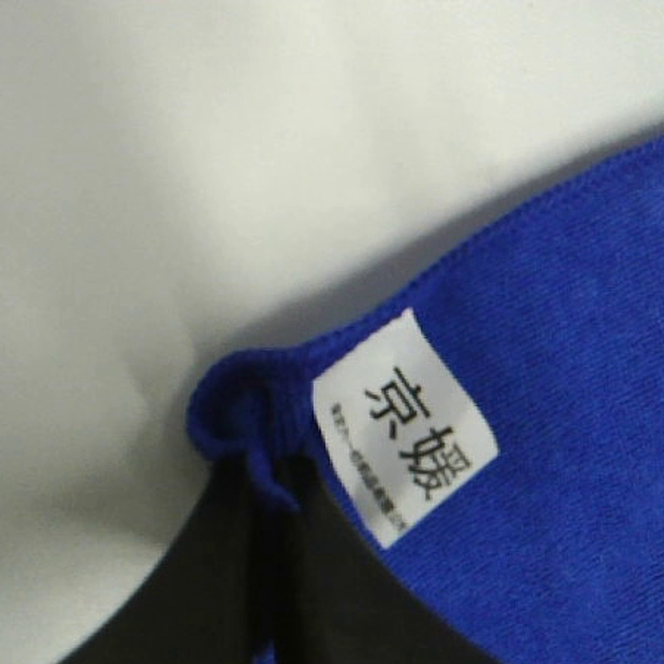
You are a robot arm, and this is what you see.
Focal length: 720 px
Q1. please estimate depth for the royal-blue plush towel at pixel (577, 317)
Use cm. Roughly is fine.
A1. ~14 cm

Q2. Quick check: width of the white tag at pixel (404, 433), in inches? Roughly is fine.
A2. ~1 in

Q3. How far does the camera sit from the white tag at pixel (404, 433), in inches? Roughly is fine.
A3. ~5 in

